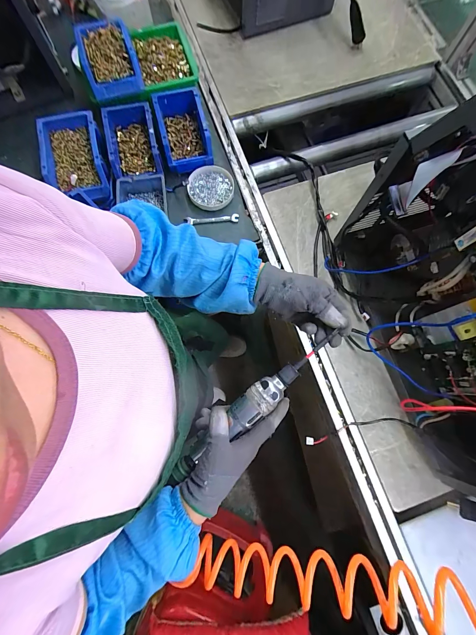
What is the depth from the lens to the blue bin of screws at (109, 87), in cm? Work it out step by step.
Edges: (97, 21), (118, 102)
Real span across the view: about 17.5 cm
Apparent span = sqrt((118 - 97)^2 + (102 - 21)^2) = 84 px
Focal length: about 290 px
Distance from the camera = focal length * real span / apparent span = 290 * 17.5 / 84 = 60.4 cm
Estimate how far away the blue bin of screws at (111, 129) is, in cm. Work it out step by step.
Edges: (122, 104), (133, 174)
Real span across the view: about 15.5 cm
Apparent span = sqrt((133 - 122)^2 + (174 - 104)^2) = 71 px
Distance from the camera = focal length * real span / apparent span = 290 * 15.5 / 71 = 63.3 cm
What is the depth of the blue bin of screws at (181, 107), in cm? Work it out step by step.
Edges: (170, 90), (191, 172)
Real span across the view: about 19.2 cm
Apparent span = sqrt((191 - 170)^2 + (172 - 90)^2) = 85 px
Distance from the camera = focal length * real span / apparent span = 290 * 19.2 / 85 = 65.5 cm
